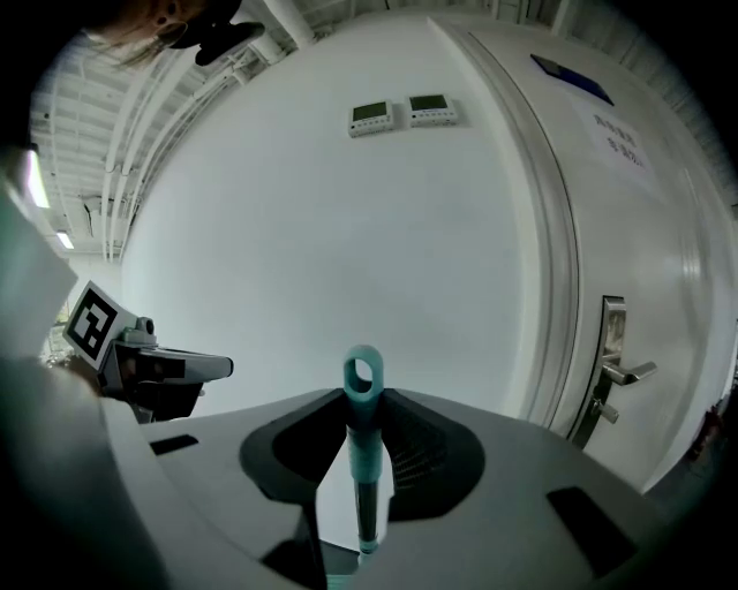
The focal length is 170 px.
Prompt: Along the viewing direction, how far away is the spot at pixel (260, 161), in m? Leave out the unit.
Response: 0.329

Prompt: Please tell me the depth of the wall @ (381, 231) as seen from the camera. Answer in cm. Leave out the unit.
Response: 25.8

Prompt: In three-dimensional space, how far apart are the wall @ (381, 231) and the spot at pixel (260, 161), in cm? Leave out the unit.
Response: 38.2

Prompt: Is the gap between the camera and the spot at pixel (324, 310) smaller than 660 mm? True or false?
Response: True.

